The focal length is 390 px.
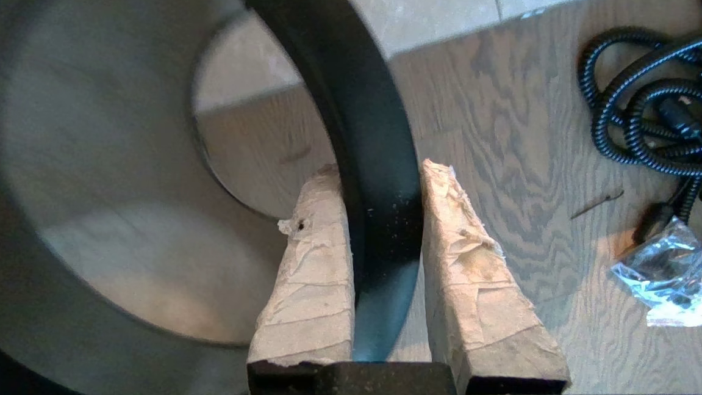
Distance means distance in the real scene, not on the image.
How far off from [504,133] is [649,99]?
8.07 inches

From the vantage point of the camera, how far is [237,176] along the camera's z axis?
23.19 inches

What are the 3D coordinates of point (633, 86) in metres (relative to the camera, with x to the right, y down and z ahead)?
(0.407, -0.160, 0.564)

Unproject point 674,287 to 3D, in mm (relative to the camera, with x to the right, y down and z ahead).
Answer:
(474, 131, 574)

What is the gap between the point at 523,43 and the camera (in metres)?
0.57

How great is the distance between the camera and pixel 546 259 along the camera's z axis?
0.63 metres

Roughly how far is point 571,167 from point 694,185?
18.0 cm

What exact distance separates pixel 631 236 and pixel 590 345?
19.4cm

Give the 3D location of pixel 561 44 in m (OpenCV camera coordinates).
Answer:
(0.305, -0.221, 0.569)

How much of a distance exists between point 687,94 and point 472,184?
323mm

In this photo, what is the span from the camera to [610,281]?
0.64 metres

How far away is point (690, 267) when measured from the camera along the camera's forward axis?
22.40 inches

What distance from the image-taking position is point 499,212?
0.61m

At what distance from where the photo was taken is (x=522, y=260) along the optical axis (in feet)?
2.06

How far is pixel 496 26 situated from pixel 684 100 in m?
0.29

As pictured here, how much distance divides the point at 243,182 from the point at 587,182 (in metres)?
0.53

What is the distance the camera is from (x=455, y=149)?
1.943 feet

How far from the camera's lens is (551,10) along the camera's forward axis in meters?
0.56
